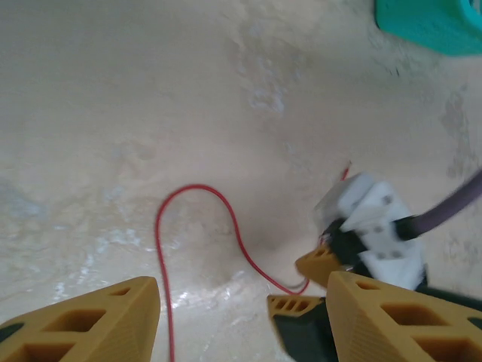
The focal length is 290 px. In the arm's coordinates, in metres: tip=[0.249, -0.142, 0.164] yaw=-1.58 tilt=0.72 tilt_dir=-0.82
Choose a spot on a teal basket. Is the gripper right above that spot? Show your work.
Teal basket: pixel (446, 26)
Going straight down, the gripper lands at: (132, 227)
Error right in the picture ~ 0.307 m
Error up in the picture ~ 0.206 m
Picture right, in the arm's axes = (cos(yaw), sin(yaw)) = (cos(-1.58), sin(-1.58)) = (-0.009, -1.000)
Picture up, in the arm's axes = (-sin(yaw), cos(yaw)) = (1.000, -0.009)
Move = error right * picture right + error up * picture up = 0.307 * (-0.009, -1.000) + 0.206 * (1.000, -0.009) = (0.203, -0.309) m
Target = tip + move = (0.249, -0.142) + (0.203, -0.309) = (0.452, -0.451) m
Length of the move = sqrt(0.203**2 + (-0.309)**2) = 0.370 m
Lined up (within 0.02 m)? 0.370 >= 0.02, so no
